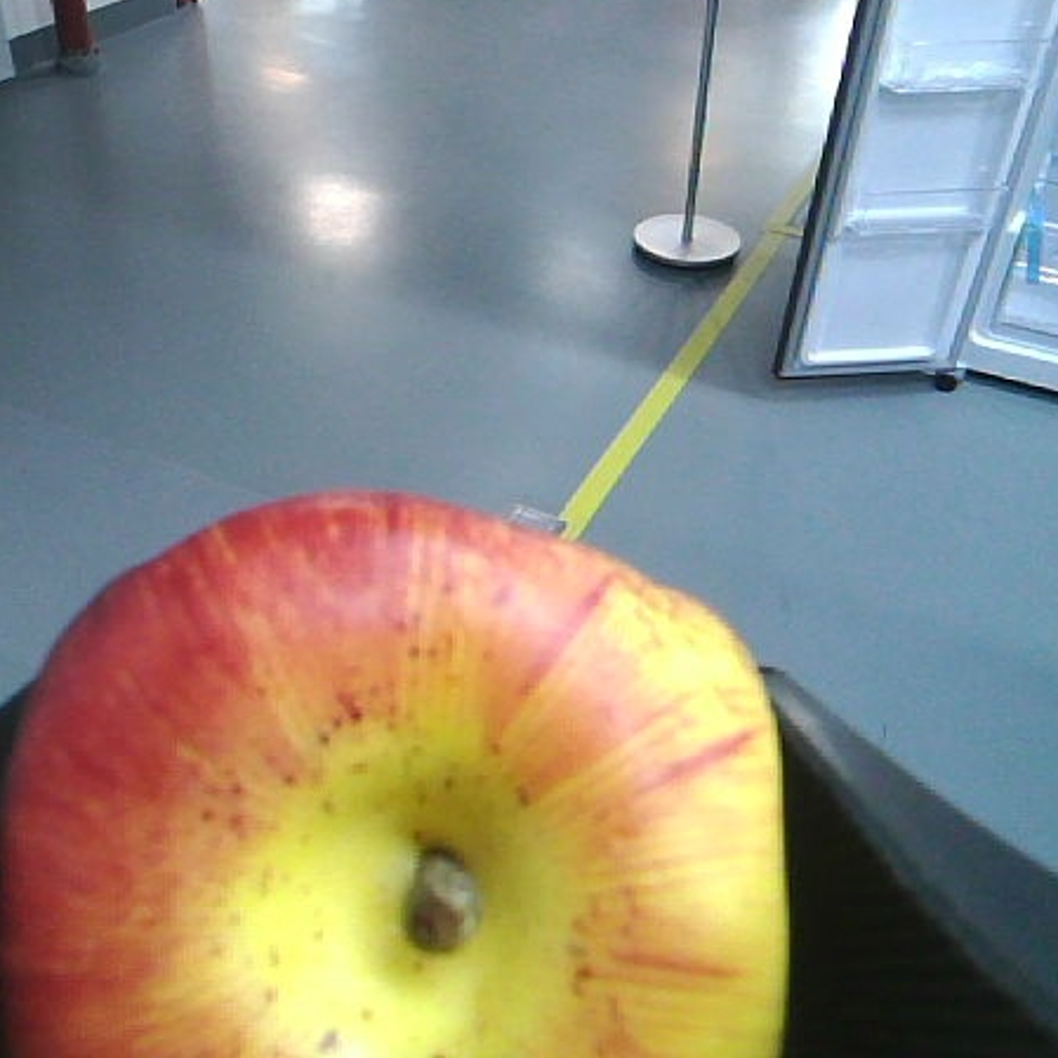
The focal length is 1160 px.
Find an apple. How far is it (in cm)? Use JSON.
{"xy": [387, 776], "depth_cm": 8.7}
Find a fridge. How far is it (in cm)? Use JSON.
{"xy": [995, 222], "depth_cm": 221.0}
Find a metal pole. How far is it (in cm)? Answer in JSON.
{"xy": [686, 239], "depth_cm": 293.6}
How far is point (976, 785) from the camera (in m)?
1.619
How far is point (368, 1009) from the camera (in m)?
0.084
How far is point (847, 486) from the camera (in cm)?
217.4
